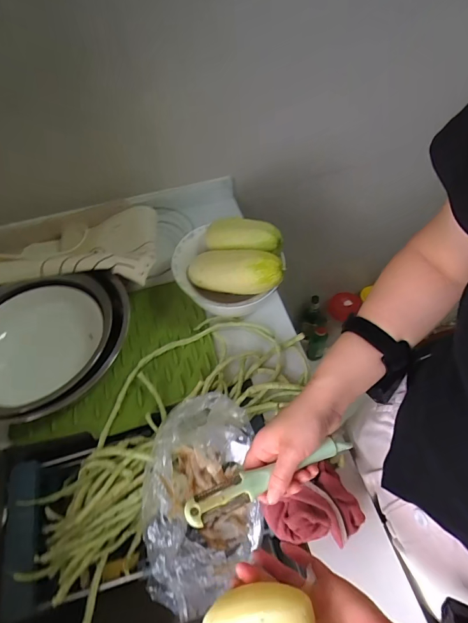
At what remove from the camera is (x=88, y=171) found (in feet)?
2.38

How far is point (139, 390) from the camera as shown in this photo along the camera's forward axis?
1.983 feet

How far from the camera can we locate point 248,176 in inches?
34.38

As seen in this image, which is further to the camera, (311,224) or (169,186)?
(311,224)

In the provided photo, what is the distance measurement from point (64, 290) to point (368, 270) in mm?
1146

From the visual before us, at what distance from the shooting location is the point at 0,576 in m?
0.48

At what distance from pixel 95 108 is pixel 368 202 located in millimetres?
967

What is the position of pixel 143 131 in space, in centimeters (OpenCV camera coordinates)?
(-14.7, -29.4, 58.2)

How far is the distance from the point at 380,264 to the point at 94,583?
133.8 cm

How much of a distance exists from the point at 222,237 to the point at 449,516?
1.609ft

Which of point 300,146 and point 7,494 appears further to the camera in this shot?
point 300,146

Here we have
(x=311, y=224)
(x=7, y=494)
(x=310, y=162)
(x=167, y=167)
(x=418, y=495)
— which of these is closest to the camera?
(x=418, y=495)

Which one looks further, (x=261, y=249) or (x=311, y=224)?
(x=311, y=224)

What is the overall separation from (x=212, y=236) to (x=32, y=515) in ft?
1.72

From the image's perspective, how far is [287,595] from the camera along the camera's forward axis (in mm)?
312

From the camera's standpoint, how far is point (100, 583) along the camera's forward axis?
47.1 centimetres

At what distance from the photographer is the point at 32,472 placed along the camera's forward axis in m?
0.55

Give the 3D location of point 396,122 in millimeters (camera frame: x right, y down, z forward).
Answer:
(462, -538, 1015)

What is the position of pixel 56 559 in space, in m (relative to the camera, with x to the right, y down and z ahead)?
(-0.230, 0.322, 0.463)

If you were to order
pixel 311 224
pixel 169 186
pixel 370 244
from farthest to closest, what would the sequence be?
pixel 370 244 → pixel 311 224 → pixel 169 186

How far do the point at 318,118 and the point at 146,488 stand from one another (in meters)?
0.83

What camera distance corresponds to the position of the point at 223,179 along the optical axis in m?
0.87

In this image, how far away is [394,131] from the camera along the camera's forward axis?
1040 millimetres
